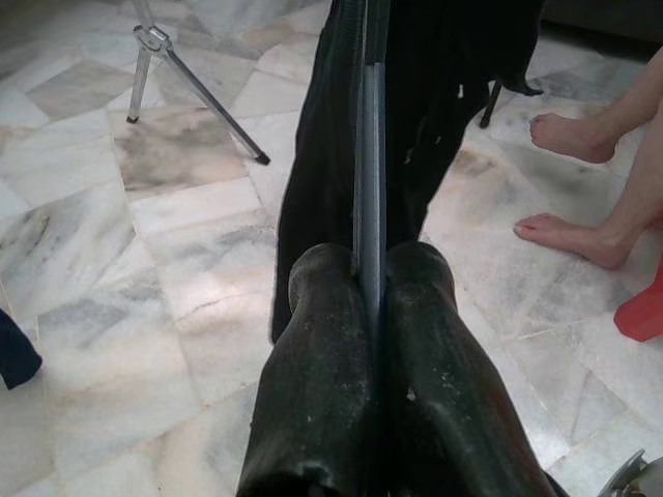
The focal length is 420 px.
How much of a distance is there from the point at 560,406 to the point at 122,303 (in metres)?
0.903

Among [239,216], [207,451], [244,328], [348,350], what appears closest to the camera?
[348,350]

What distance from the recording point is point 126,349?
0.841m

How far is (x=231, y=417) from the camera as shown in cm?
77.3

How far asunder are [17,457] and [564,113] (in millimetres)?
1487

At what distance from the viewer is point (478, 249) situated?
94.5 centimetres

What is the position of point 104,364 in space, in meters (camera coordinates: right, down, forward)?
(-0.462, 0.226, 0.827)

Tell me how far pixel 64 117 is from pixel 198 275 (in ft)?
2.352

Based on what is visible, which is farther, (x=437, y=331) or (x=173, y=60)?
(x=173, y=60)

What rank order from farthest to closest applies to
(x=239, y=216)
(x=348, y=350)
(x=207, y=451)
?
(x=239, y=216), (x=207, y=451), (x=348, y=350)

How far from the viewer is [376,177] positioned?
8.6cm

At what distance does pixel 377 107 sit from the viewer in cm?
9.2

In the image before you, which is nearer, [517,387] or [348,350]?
[348,350]

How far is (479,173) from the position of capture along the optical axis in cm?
105.2

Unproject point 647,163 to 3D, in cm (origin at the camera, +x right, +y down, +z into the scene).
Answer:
(56.5, -16.2, 74.6)

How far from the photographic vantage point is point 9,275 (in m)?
0.936

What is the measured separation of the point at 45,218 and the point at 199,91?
0.499 m

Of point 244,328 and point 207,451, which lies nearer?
point 207,451

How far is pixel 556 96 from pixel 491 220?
49.8 cm

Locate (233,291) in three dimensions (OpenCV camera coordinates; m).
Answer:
(-0.219, 0.085, 0.902)

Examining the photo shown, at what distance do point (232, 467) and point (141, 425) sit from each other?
193 millimetres

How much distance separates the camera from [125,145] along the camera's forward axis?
3.722 feet

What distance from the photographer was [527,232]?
94.3 cm
